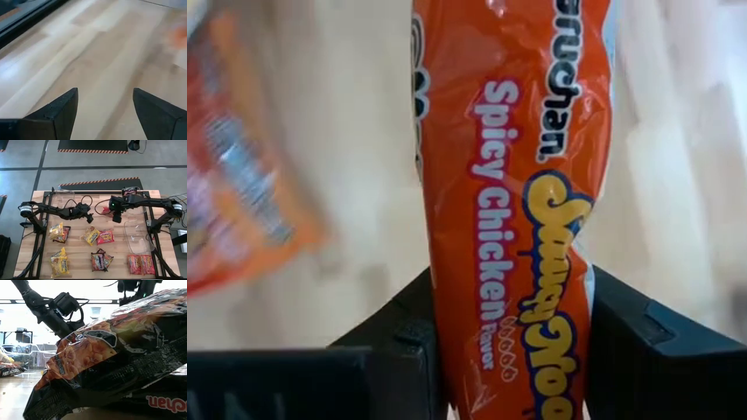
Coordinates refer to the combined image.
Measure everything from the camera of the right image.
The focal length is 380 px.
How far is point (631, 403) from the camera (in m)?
0.065
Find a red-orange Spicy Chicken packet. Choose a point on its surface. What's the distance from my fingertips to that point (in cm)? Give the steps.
Where the fingertips would meet: at (518, 274), depth ≈ 10.9 cm
Red-orange Spicy Chicken packet: at (514, 175), depth ≈ 6.0 cm
Ahead = object depth - fingertip depth = 6.0 - 10.9 = -4.9 cm
Right of the fingertips ≈ -0.5 cm
Down from the fingertips ≈ -2.4 cm
Total distance = sqrt(ahead^2 + right^2 + down^2) = sqrt((-4.9)^2 + (-0.5)^2 + (-2.4)^2) = 5.5 cm
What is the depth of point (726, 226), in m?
0.277
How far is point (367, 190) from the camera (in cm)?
24.6
